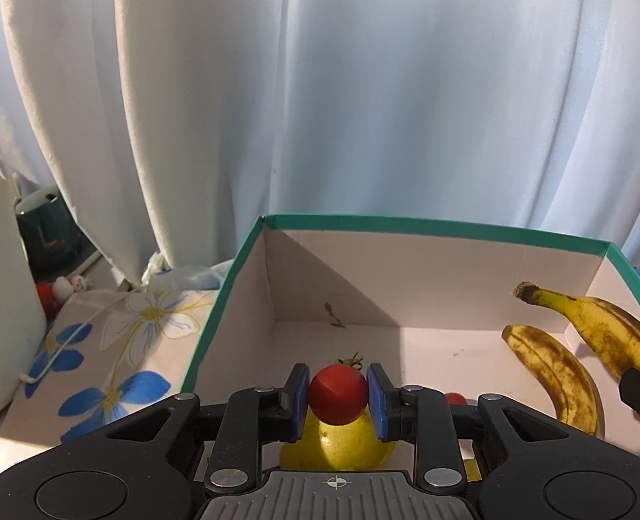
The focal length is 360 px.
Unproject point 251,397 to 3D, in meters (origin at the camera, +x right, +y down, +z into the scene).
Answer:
(-0.019, 0.038, 0.095)

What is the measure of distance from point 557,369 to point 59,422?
40.8 centimetres

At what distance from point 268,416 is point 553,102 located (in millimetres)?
403

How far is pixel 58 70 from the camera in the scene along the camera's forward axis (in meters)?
0.260

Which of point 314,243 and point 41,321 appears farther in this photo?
point 41,321

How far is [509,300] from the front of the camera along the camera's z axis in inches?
10.77

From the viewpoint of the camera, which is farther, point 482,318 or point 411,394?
point 482,318

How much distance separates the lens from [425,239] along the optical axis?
25.3 centimetres

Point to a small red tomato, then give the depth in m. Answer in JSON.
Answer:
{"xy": [338, 398], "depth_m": 0.126}

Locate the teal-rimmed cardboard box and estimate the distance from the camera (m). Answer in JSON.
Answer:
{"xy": [432, 224], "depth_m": 0.248}

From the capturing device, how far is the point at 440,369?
0.884 ft

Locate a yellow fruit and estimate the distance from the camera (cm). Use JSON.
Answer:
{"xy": [342, 447], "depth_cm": 17.1}

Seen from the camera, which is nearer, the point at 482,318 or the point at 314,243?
the point at 314,243

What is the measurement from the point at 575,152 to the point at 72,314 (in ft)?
1.988

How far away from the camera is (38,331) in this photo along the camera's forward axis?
0.297 meters

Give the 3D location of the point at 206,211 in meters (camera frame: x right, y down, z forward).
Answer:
(-0.126, -0.055, 0.390)

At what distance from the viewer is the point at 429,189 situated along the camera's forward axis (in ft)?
1.284

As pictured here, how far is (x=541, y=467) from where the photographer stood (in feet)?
0.175

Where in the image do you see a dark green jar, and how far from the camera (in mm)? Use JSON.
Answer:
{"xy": [48, 236], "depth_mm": 369}

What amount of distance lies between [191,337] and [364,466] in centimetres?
19.7

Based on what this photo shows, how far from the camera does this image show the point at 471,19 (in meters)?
0.266
